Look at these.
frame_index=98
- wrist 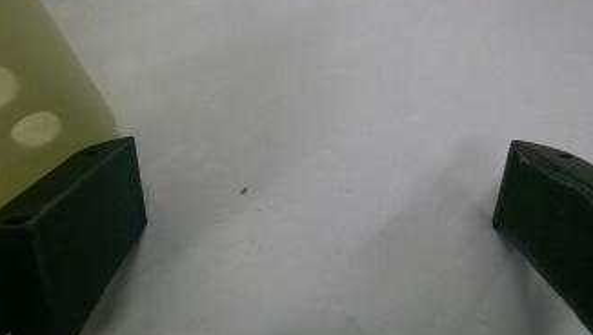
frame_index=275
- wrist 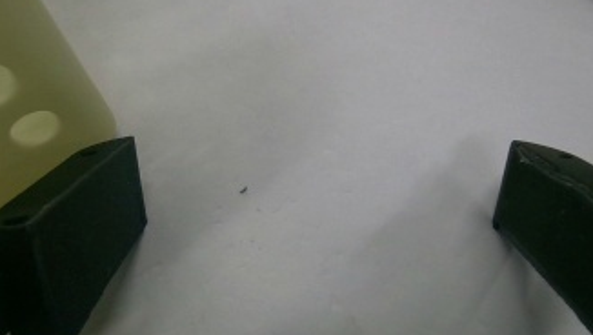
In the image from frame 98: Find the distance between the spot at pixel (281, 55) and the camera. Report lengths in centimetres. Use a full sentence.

The spot at pixel (281, 55) appears at a camera distance of 12.1 cm.

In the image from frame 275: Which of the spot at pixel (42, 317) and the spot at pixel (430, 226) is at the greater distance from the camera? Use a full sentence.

Depth comparison of the spot at pixel (42, 317) and the spot at pixel (430, 226): the farther is the spot at pixel (430, 226).

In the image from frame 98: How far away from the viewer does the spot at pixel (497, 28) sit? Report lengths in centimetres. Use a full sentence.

Looking through the camera, the spot at pixel (497, 28) is about 12.8 cm away.

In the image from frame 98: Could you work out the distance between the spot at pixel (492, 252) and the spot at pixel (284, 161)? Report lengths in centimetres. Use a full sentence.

The real-world distance between the spot at pixel (492, 252) and the spot at pixel (284, 161) is approximately 5.6 cm.

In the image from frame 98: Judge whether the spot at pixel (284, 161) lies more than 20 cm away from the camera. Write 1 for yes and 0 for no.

0

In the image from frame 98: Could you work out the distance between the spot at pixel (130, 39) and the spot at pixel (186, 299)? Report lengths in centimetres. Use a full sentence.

In the real scene, the spot at pixel (130, 39) and the spot at pixel (186, 299) are separated by 8.1 cm, point to point.

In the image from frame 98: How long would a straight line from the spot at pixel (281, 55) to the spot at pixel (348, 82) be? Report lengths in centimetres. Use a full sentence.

The 3D distance between the spot at pixel (281, 55) and the spot at pixel (348, 82) comes to 2.2 cm.

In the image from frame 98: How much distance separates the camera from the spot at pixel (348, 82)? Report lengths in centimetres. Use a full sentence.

In camera coordinates, the spot at pixel (348, 82) has a depth of 11.7 cm.

